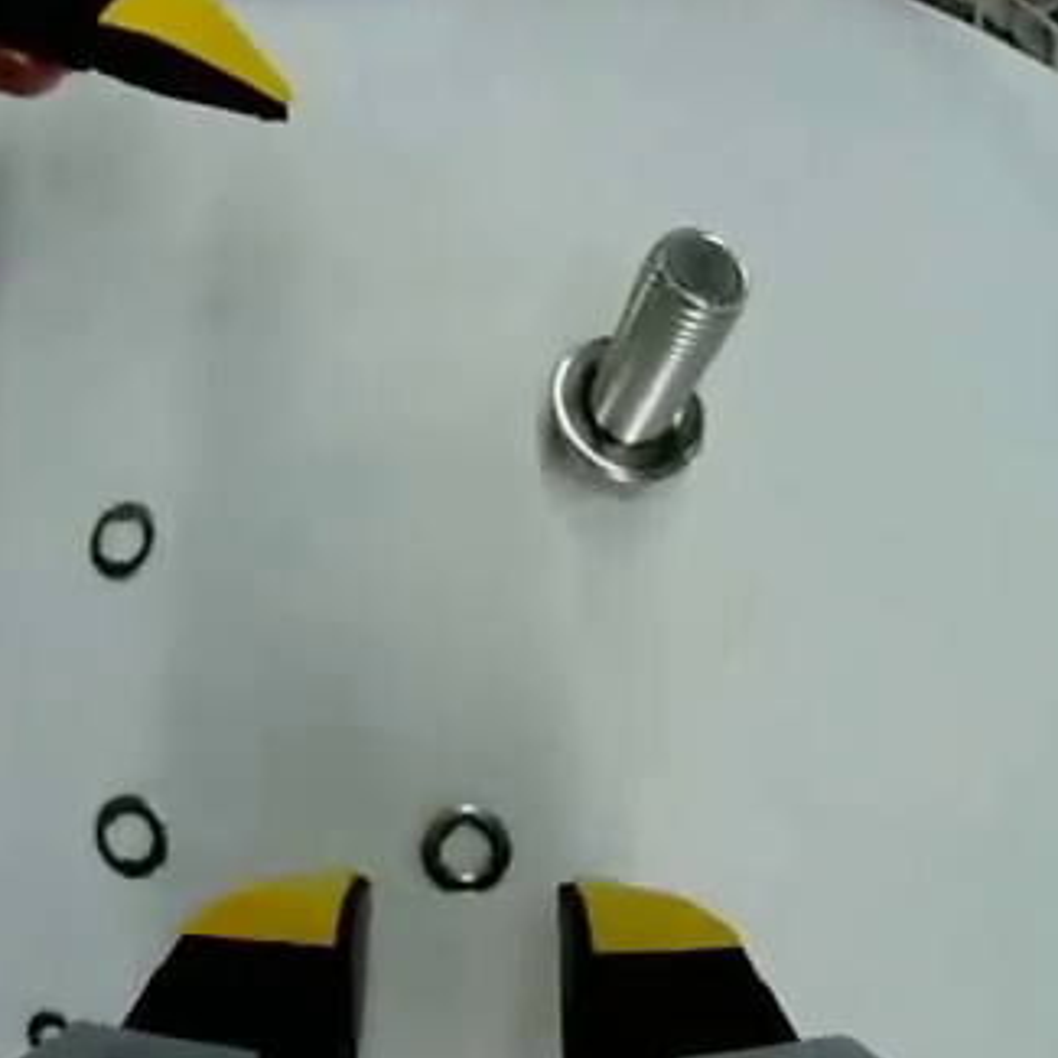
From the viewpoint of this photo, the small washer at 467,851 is 13.9 cm away.
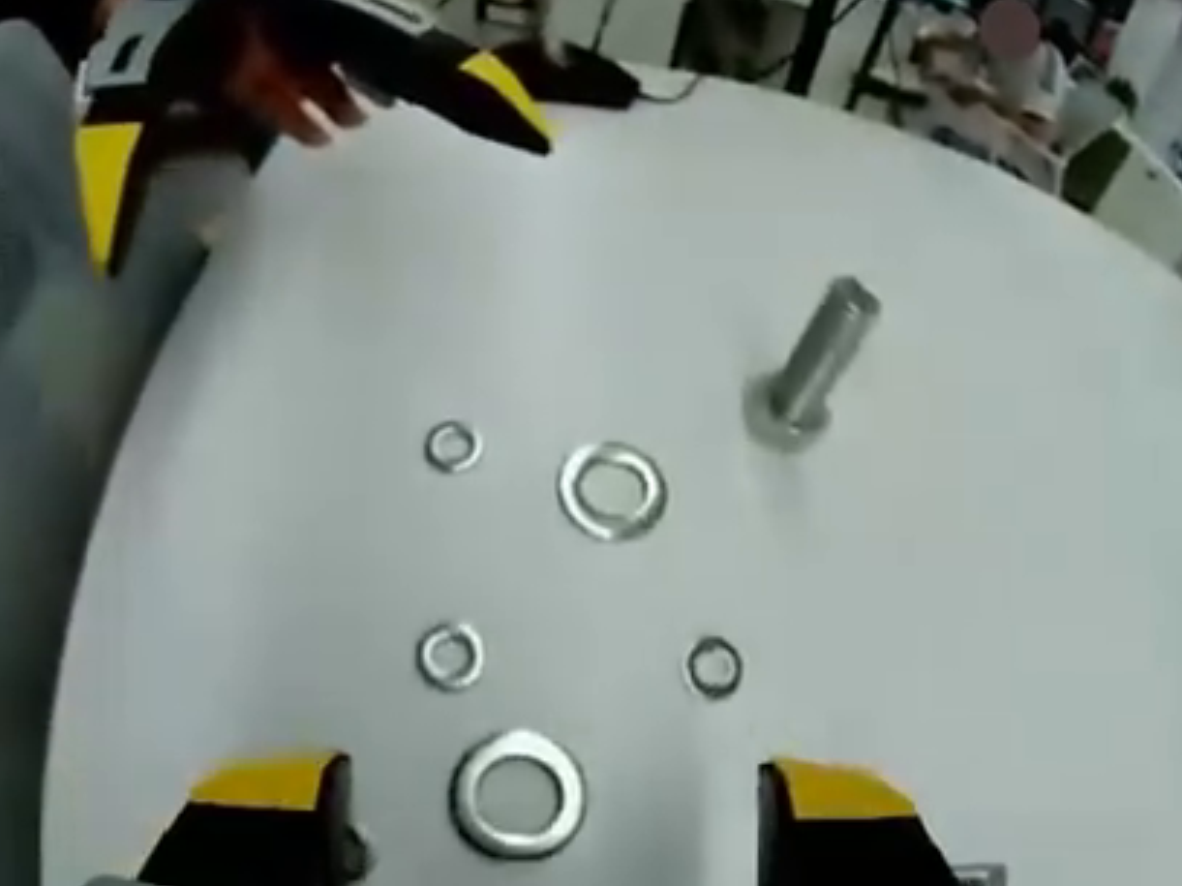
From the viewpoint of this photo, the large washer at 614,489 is 19.7 cm away.
